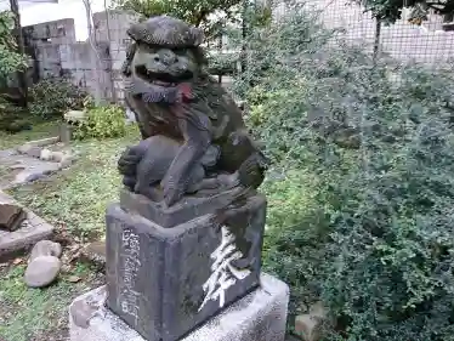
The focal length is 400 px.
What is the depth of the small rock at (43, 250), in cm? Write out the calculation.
Endpoints: (29, 252), (61, 249)
Actual size ≈ 22.0 cm
Size in pixels = √((61 - 29)² + (252 - 249)²) = 32 px
Depth = focal length · actual size / size in pixels = 400 · 22.0 / 32 = 275.0 cm
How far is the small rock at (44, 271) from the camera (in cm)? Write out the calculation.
Endpoints: (25, 271), (59, 271)
Actual size ≈ 21.4 cm
Size in pixels = 59 - 25 = 34 px
Depth = focal length · actual size / size in pixels = 400 · 21.4 / 34 = 251.8 cm
